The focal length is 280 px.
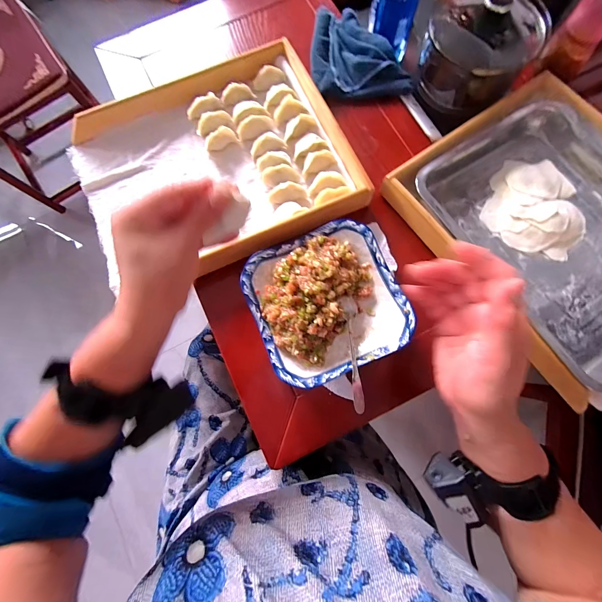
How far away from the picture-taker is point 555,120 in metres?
0.404

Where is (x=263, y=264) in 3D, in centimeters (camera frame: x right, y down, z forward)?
(-5.0, -4.8, 37.2)

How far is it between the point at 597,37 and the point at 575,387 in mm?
502

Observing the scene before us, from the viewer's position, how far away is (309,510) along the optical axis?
0.256 meters

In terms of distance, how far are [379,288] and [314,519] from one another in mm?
260

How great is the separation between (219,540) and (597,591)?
300 millimetres

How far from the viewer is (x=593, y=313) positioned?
14.18 inches

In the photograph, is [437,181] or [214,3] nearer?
[437,181]

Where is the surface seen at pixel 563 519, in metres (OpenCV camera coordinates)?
(0.212, 0.177, 0.227)

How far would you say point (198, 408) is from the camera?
46.2cm

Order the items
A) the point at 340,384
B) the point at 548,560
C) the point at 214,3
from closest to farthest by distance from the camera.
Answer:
the point at 548,560 → the point at 340,384 → the point at 214,3

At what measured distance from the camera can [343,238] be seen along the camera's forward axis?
14.92 inches

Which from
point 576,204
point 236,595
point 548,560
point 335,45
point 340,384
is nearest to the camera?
point 236,595

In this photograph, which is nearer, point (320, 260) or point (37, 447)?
point (37, 447)

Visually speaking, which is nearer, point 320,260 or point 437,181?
point 320,260

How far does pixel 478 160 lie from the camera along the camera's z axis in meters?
0.411

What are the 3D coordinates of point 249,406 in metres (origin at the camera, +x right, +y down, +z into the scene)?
(-0.066, 0.136, 0.363)

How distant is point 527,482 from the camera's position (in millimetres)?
226

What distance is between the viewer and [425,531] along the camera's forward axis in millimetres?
248

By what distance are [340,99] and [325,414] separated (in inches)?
18.98

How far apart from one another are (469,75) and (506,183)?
16.7cm

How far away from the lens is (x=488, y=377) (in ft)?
0.681

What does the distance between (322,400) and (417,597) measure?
199mm
